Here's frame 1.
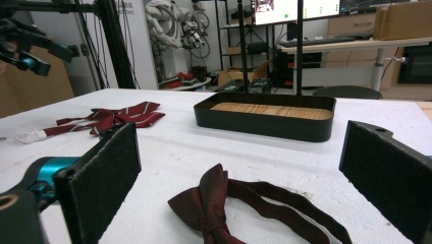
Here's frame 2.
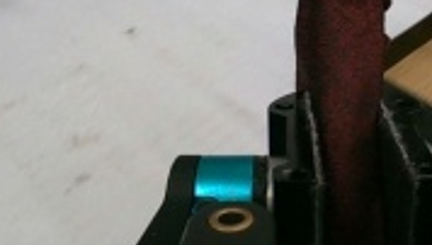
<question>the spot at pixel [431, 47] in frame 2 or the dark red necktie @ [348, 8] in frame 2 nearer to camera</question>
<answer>dark red necktie @ [348, 8] in frame 2</answer>
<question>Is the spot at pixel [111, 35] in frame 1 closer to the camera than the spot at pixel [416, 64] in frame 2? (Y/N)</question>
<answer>N.</answer>
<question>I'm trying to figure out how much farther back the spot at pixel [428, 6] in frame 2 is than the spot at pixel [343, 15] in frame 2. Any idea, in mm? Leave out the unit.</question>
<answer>287</answer>
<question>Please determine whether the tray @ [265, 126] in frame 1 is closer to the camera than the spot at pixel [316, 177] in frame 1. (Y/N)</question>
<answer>N.</answer>
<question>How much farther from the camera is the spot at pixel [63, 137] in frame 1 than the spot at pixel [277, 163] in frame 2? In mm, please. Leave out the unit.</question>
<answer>278</answer>
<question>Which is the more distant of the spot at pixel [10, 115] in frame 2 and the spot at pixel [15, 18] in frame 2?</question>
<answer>spot at pixel [15, 18] in frame 2</answer>
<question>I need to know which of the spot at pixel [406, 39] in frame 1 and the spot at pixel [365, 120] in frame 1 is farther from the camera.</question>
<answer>spot at pixel [406, 39] in frame 1</answer>
